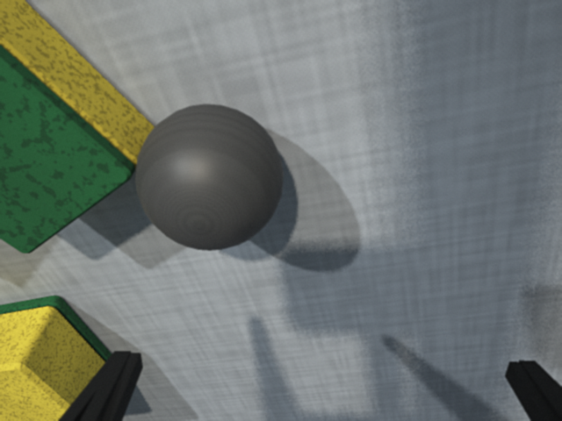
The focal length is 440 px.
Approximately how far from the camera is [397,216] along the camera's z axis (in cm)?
18.0

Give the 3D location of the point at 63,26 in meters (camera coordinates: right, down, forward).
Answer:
(-0.068, -0.057, 0.137)

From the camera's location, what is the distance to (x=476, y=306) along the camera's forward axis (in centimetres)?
21.3

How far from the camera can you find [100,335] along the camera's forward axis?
23.8 cm

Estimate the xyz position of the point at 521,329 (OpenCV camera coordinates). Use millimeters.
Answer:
(122, 60, 223)

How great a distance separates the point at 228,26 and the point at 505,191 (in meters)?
0.119

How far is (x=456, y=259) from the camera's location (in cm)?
19.4

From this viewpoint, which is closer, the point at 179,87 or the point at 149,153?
the point at 149,153

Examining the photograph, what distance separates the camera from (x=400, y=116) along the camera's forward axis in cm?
15.2

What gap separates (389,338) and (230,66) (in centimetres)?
16.2

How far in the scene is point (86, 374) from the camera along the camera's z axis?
224 mm

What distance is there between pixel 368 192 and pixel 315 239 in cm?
3.2

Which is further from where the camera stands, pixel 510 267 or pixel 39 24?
pixel 510 267

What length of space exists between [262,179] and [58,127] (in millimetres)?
59

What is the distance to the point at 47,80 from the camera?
0.123 meters

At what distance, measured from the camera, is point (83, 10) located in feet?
0.440
